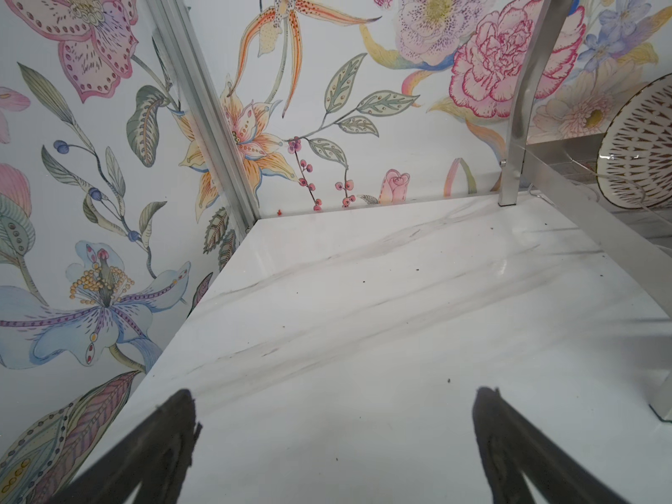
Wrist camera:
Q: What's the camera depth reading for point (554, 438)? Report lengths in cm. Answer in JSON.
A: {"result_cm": 17.7}
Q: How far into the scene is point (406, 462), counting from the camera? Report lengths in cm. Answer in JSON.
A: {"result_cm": 18.3}
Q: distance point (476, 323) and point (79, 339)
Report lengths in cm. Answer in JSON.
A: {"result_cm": 37.9}
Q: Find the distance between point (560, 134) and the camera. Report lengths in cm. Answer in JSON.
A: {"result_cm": 40.9}
